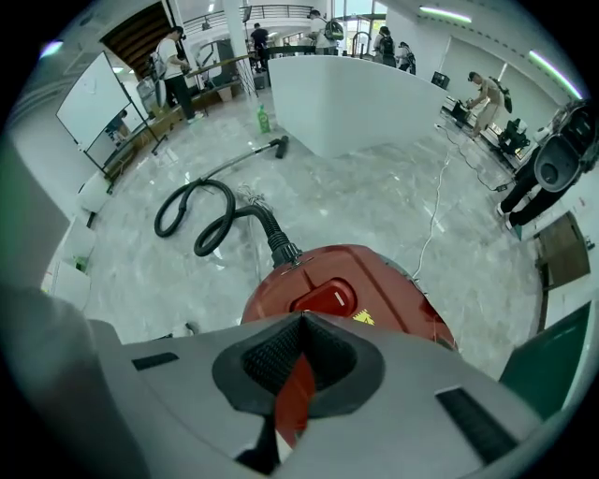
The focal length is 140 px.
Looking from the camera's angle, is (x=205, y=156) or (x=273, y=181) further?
(x=205, y=156)

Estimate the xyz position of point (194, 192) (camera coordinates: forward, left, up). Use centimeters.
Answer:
(77.7, 71.0, 34.1)

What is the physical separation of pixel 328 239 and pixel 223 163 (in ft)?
3.096

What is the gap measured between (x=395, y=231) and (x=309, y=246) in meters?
0.415

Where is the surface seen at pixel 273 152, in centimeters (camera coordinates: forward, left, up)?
(86.2, 19.2, 61.9)

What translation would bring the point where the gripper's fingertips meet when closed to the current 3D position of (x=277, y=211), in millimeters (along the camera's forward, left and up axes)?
(561, 111, 207)

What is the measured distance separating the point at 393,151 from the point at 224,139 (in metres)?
1.451

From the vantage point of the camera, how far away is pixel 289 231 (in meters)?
0.623

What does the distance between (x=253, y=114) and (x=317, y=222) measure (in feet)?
5.510

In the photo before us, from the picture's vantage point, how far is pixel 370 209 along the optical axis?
2.138 ft

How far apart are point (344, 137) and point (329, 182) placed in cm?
32.0

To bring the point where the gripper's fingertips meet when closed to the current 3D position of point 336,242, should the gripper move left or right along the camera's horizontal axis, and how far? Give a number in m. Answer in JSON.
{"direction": "right", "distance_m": 0.152}

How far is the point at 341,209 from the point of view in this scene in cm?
65.7

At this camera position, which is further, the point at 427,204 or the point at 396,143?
the point at 396,143

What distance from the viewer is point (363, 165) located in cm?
78.0

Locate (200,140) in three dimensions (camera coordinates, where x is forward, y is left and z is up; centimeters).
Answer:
(111.8, 106.8, 108.9)

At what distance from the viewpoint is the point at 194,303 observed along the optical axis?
0.517m

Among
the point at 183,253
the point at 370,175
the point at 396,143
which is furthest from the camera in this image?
the point at 396,143

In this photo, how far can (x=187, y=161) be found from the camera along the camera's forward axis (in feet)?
3.183

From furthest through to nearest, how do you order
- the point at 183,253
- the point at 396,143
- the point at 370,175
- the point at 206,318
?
1. the point at 396,143
2. the point at 370,175
3. the point at 183,253
4. the point at 206,318

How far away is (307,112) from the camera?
2.105 ft

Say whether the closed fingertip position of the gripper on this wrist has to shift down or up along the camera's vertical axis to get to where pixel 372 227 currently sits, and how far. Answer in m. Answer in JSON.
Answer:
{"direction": "up", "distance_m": 0.127}

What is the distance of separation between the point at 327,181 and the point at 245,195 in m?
0.449

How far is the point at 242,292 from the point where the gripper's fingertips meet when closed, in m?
0.509

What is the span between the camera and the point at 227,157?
2.980 feet

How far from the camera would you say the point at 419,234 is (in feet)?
1.936

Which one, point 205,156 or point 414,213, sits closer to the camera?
point 414,213
